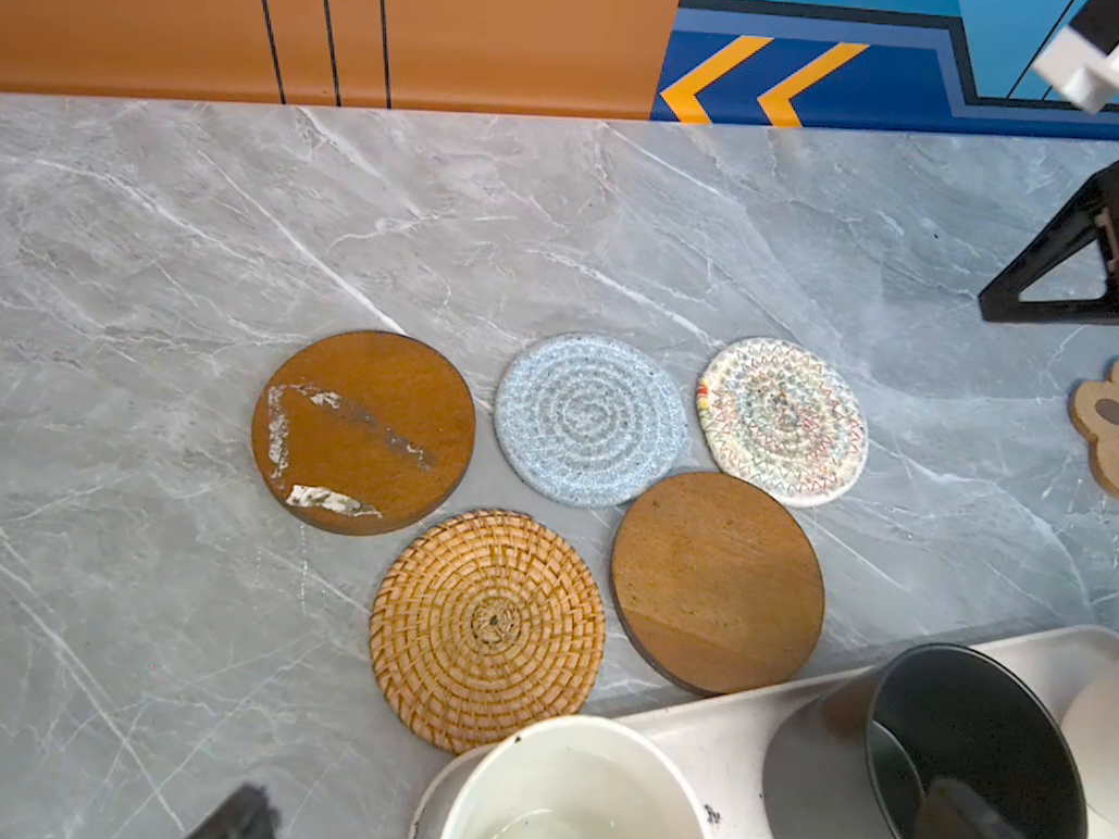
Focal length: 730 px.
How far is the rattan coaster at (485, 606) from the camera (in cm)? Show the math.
Physical size ≈ 10.7 cm
Opposite edges: (373, 667), (595, 584)
Size in the image = √((595 − 373)² + (667 − 584)²) = 237 px
Depth = focal length × physical size ÷ size in the image = 730 × 10.7 ÷ 237 = 33.0 cm
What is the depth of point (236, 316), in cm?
40.6
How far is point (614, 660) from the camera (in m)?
0.35
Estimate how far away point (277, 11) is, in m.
0.48
